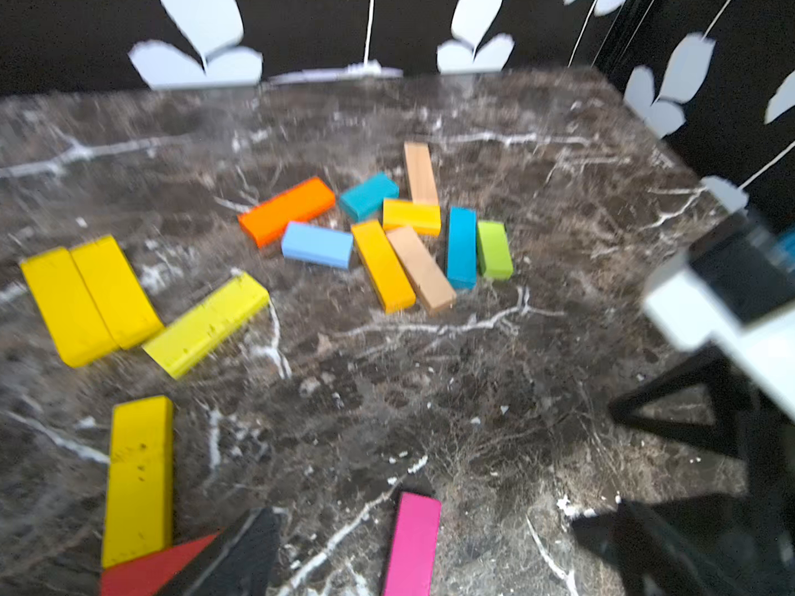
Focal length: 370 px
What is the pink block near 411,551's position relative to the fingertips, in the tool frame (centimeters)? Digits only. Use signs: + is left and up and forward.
(2, -16, 9)
